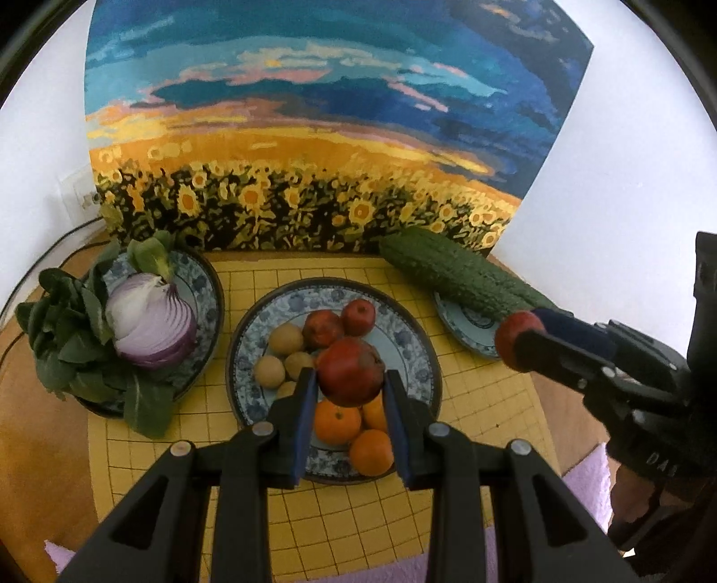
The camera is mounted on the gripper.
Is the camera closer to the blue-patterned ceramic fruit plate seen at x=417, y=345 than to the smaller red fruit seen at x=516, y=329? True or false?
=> False
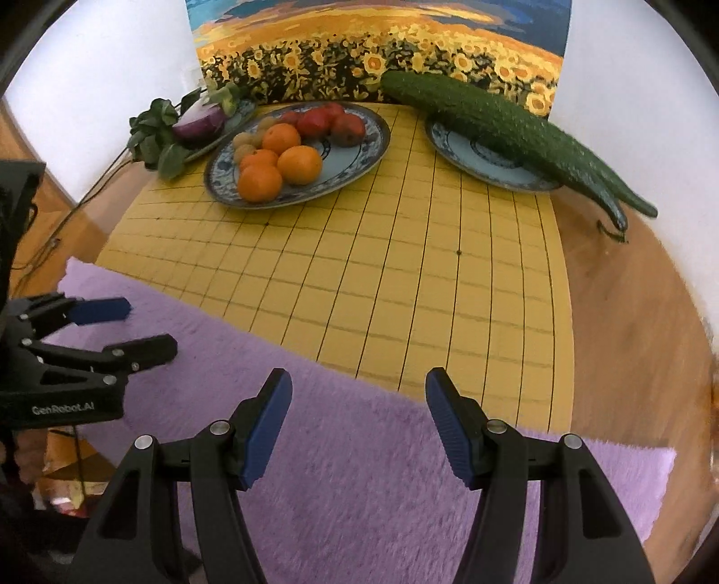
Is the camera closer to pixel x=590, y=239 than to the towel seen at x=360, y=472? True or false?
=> False
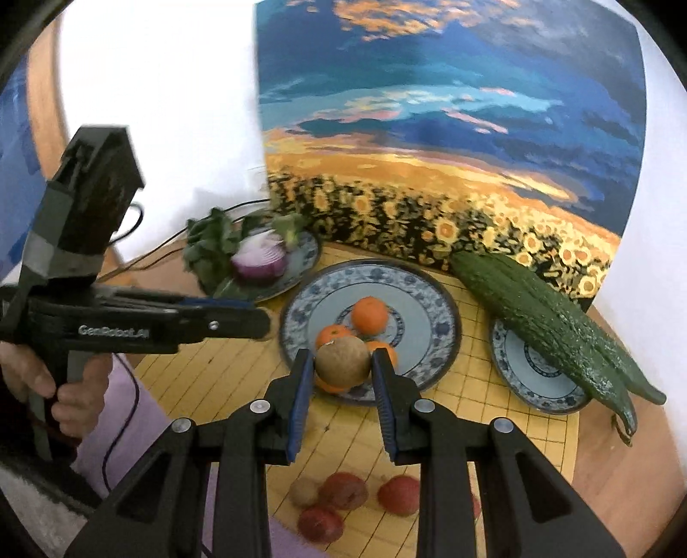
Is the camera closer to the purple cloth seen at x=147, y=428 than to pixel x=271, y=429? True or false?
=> False
